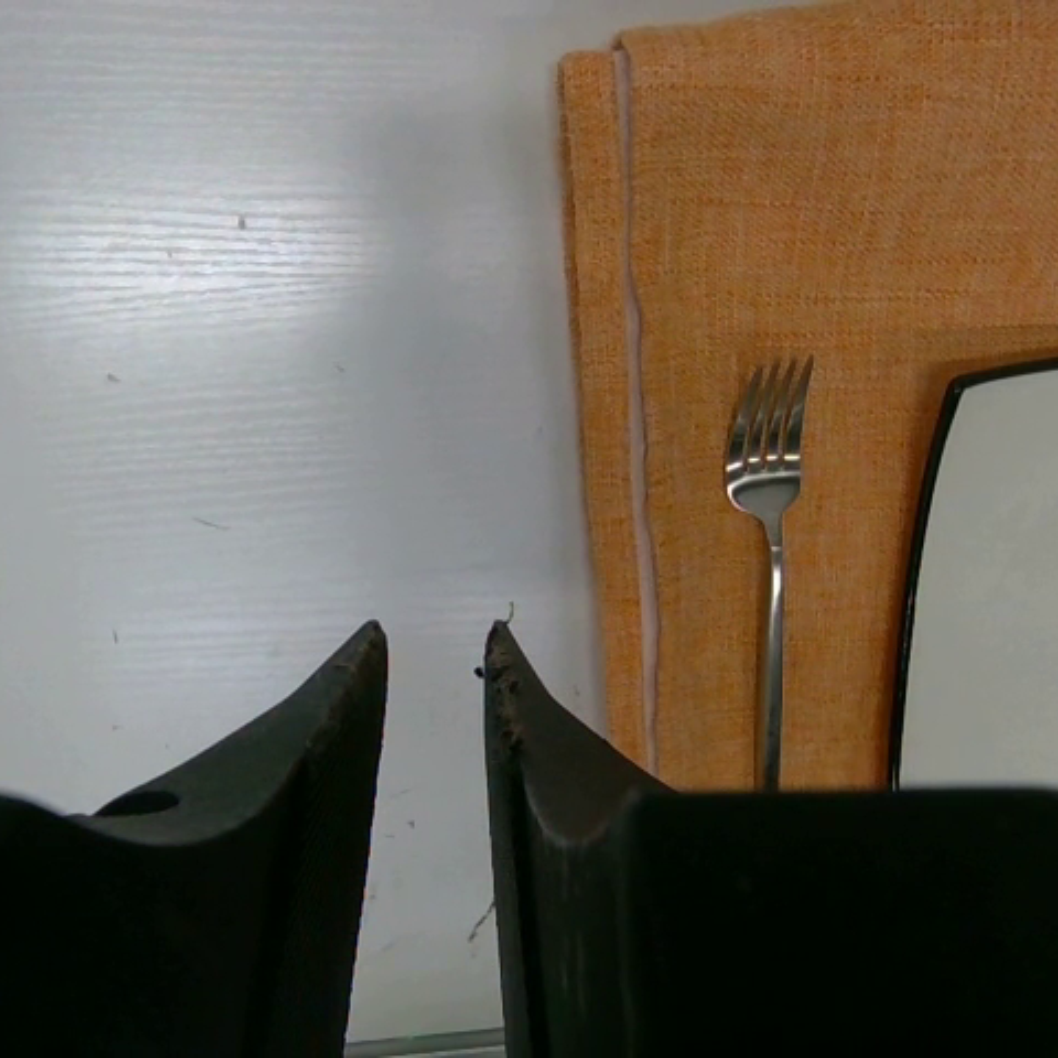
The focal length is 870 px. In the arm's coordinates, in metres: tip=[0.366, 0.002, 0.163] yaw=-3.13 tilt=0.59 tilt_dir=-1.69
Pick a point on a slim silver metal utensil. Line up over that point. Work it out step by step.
Slim silver metal utensil: pixel (761, 461)
Where the gripper would land: (411, 457)
Error right in the image ≈ 0.118 m
Error up in the image ≈ -0.001 m
Image right, in the arm's axes = (cos(yaw), sin(yaw)) = (cos(-3.13), sin(-3.13)) = (-1.000, -0.012)
Image up, in the arm's axes = (-sin(yaw), cos(yaw)) = (0.012, -1.000)
Move = error right × image right + error up × image up = 0.118 × (-1.000, -0.012) + (-0.001) × (0.012, -1.000) = (-0.118, 0.000) m
New position = tip + move = (0.366, 0.002) + (-0.118, 0.000) = (0.248, 0.002) m
Length of the move = √((-0.118)² + 0.000²) = 0.118 m
Lined up before moving (within 0.02 m)? 0.118 ≥ 0.02, so no
